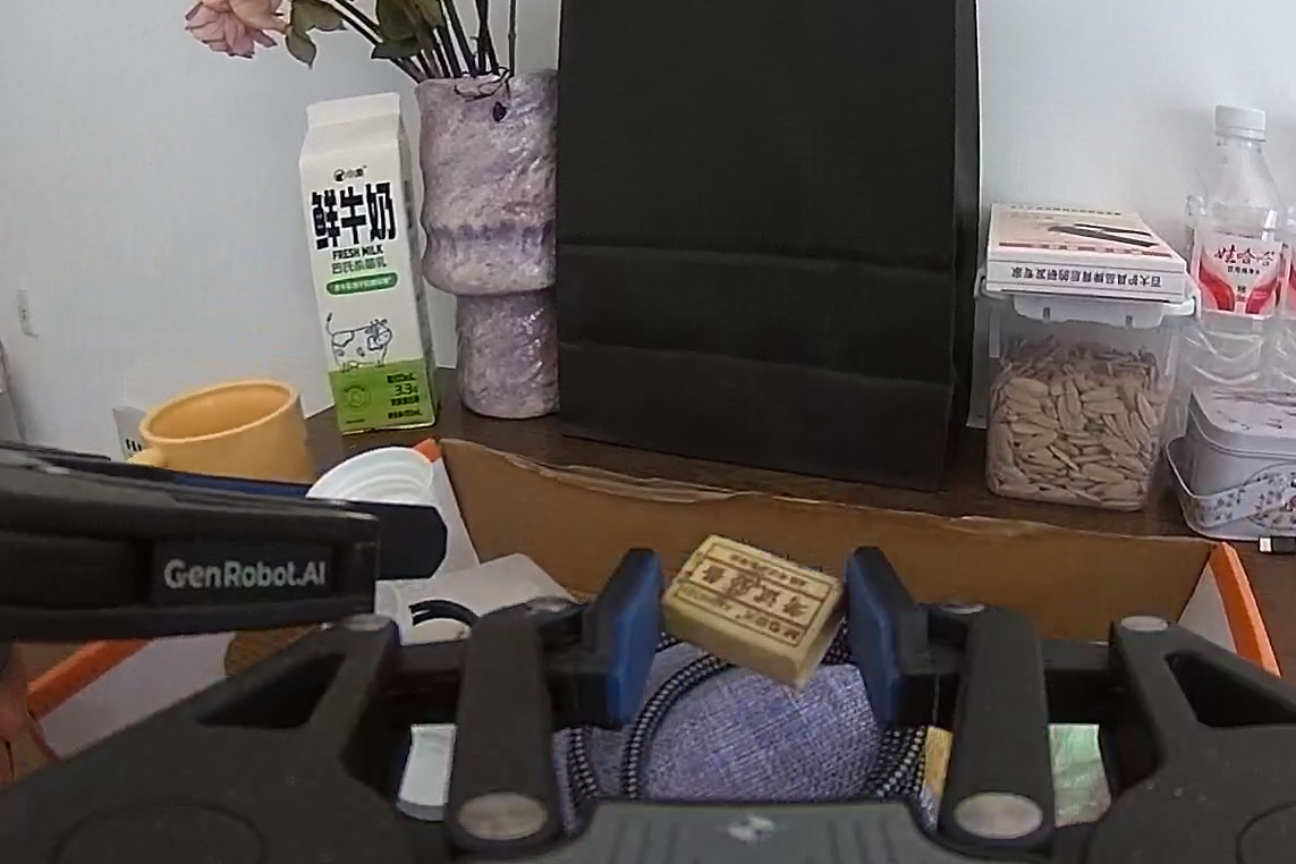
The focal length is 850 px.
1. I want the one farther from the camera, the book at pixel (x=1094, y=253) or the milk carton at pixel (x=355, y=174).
The milk carton.
